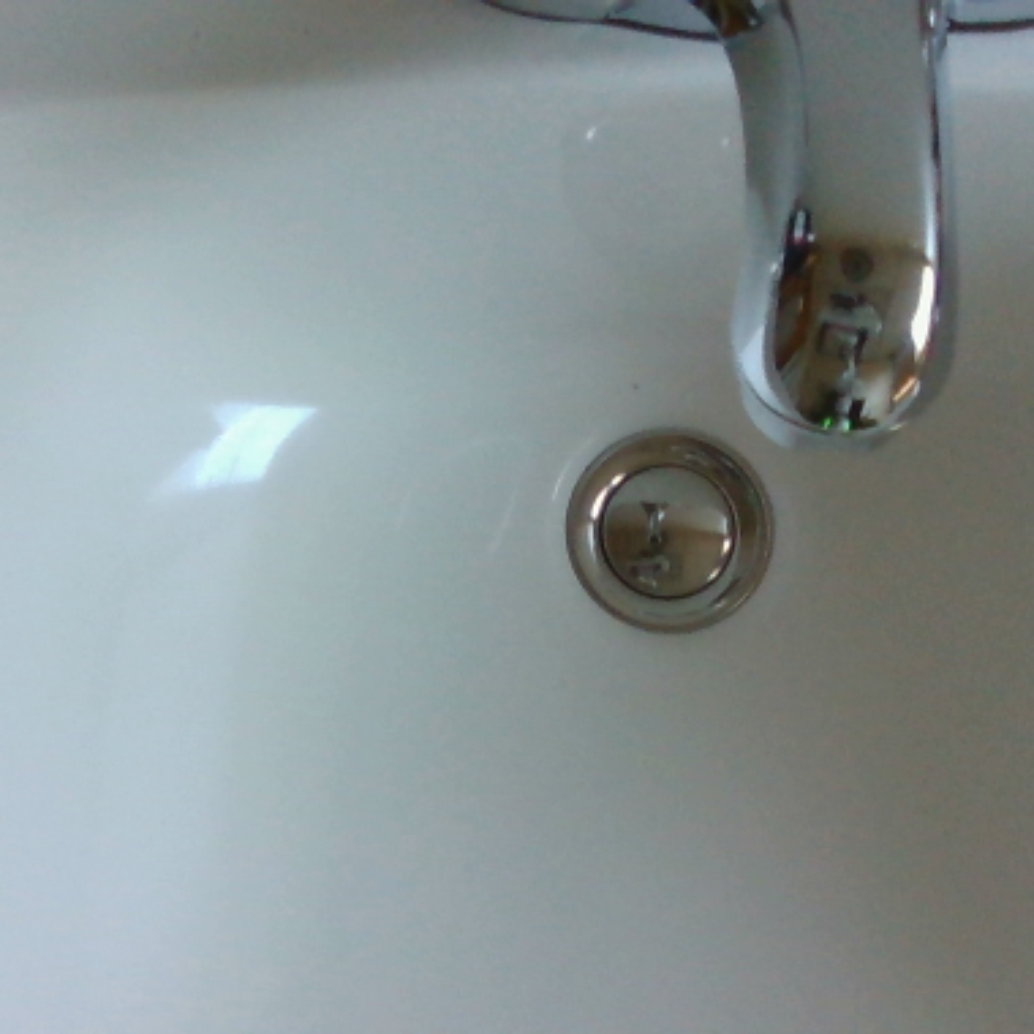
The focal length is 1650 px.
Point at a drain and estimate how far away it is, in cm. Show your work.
Location: (670, 515)
Endpoints: (567, 531), (771, 531)
Span in pixels = 771 - 567 = 204 px
Real span: about 5.6 cm
Distance from the camera = focal length * real span / span in pixels = 1650 * 5.6 / 204 = 45.3 cm
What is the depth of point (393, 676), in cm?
43.8
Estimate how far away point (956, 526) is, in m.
0.441
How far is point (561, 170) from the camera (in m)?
0.348
